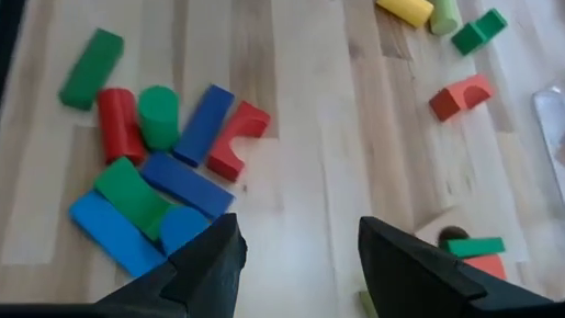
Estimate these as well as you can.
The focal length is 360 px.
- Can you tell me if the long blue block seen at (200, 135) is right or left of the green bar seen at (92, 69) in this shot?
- right
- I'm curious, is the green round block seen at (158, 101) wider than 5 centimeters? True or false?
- false
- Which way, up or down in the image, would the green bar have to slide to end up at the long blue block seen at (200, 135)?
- down
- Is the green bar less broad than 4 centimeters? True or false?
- true
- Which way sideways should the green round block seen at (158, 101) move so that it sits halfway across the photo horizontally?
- right
